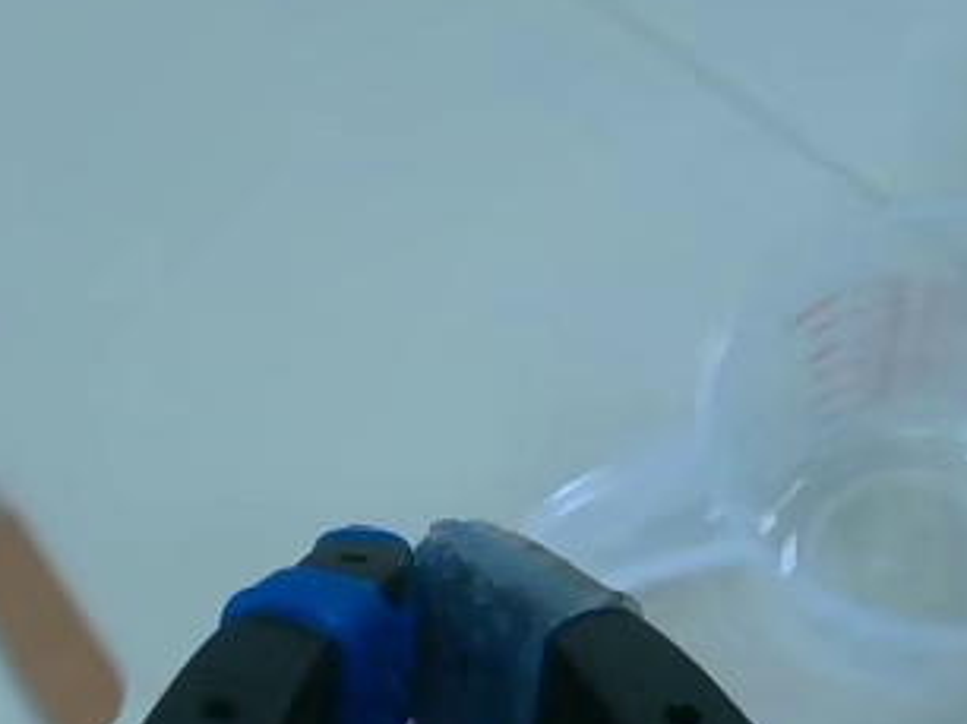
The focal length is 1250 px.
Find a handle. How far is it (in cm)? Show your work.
Pixel: (639, 523)
Edge pixels: (608, 467), (658, 587)
Size in the image = √((658 - 608)² + (587 - 467)²) = 130 px
Real size ≈ 2.5 cm
Distance from the camera = focal length · real size / size in the image = 1250 · 2.5 / 130 = 24.0 cm
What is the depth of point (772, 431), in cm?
29.5
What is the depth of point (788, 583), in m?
0.300
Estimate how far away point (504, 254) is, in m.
0.369
